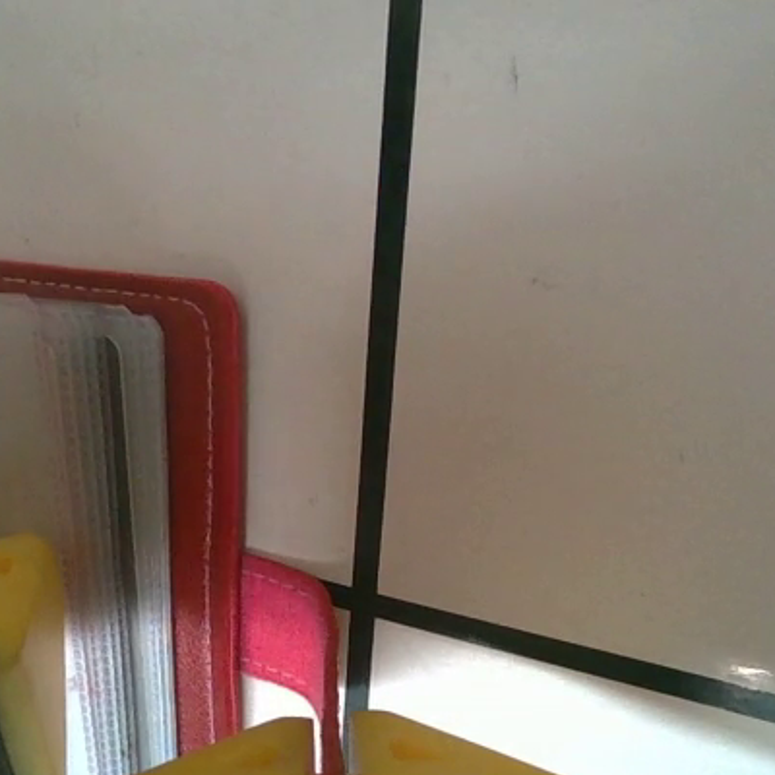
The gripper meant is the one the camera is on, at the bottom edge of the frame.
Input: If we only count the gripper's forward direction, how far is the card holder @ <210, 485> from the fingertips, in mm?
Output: Around 33 millimeters.
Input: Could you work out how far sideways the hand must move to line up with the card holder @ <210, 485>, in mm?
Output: Left 18 millimeters.
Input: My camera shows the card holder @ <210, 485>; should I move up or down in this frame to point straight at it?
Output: Up.
